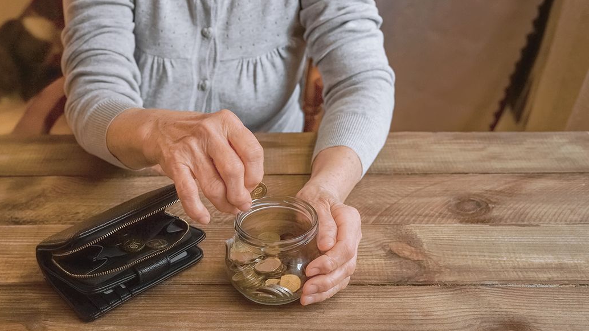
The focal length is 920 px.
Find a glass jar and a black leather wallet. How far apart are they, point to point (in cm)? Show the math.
Glass jar: at (272, 249), depth ≈ 93.5 cm
Black leather wallet: at (119, 253), depth ≈ 96.4 cm
Difference in the image plane ≈ 15.9 cm
Depth difference = 96.4 − 93.5 = 2.9 cm
Distance = √(difference in the image plane² + depth difference²) = √(15.9² + 2.9²) = 16.2 cm
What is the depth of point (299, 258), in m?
0.946
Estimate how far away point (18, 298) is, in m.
0.972
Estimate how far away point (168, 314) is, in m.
0.946
